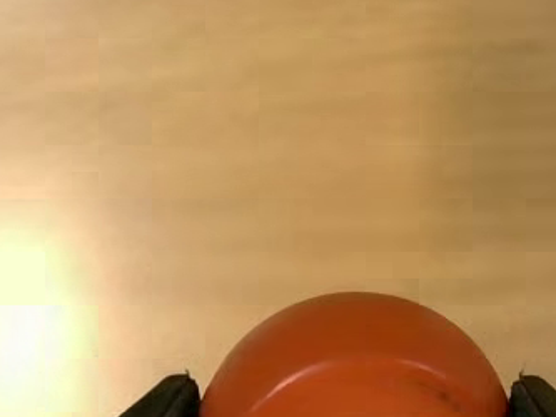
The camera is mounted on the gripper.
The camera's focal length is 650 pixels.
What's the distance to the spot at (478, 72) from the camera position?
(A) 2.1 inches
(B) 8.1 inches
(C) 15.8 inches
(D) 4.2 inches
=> B
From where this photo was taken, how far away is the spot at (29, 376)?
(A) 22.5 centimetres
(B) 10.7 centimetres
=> A
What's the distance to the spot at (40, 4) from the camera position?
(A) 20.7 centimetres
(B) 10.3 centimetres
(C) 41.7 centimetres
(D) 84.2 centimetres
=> A
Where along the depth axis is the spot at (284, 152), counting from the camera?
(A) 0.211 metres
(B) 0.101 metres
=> A
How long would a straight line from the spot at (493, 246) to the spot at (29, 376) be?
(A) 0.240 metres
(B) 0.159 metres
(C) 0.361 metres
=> B
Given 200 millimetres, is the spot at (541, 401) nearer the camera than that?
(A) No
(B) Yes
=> B
